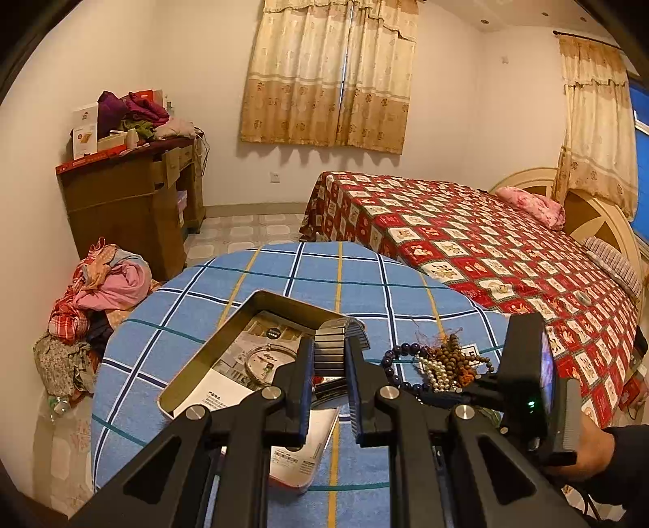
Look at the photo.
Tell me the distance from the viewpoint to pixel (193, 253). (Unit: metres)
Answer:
Approximately 1.581 metres.
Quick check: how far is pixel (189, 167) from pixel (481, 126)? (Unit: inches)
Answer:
Approximately 113.4 inches.
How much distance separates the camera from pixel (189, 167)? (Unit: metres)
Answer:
Approximately 1.457 metres.
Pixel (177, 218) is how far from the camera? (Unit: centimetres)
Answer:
Approximately 119.0 centimetres.
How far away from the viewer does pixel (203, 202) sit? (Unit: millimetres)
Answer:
Approximately 1934 millimetres.
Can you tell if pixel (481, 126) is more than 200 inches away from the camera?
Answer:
No.
